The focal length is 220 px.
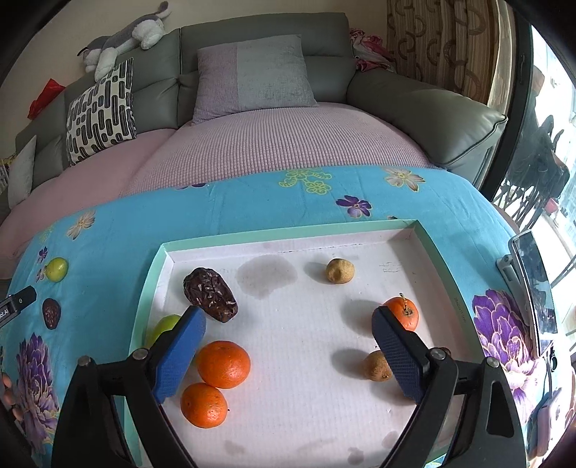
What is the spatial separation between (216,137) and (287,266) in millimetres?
410

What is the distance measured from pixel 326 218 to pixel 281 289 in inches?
4.42

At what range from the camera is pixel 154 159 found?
451 mm

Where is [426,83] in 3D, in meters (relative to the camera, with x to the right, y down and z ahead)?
(0.467, -0.549, 0.470)

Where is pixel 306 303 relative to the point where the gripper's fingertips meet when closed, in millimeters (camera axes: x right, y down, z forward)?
(17, 14, 67)

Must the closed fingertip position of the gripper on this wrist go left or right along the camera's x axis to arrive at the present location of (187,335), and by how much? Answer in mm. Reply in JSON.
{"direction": "left", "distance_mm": 46}

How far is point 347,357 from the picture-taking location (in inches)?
6.31

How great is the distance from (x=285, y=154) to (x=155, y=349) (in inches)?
15.56

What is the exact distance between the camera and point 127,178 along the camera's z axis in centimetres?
46.3

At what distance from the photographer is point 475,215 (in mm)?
266

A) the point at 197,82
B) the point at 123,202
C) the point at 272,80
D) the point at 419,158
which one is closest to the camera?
the point at 123,202

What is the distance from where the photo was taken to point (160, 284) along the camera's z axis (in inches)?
7.99

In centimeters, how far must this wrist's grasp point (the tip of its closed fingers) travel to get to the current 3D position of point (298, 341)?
6.1

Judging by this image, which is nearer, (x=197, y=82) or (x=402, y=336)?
(x=402, y=336)

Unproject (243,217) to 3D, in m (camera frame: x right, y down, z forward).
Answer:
(-0.056, -0.038, 0.276)

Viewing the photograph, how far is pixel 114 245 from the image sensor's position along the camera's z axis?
25.6 cm

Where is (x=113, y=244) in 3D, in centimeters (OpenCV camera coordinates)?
(-26.0, -0.4, 25.6)

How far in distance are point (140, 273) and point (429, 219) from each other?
0.389 meters

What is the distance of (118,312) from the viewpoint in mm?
190

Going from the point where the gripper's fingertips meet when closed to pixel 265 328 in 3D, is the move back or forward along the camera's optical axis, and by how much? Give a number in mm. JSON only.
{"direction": "forward", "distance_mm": 52}

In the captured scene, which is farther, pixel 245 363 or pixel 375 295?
pixel 375 295

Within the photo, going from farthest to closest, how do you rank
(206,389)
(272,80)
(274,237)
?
(272,80) → (274,237) → (206,389)

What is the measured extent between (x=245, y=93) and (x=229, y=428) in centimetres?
76.1

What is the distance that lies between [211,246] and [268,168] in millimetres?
218

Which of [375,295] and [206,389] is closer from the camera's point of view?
[206,389]

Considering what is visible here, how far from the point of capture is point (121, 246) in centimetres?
25.5

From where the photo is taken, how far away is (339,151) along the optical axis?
15.81 inches
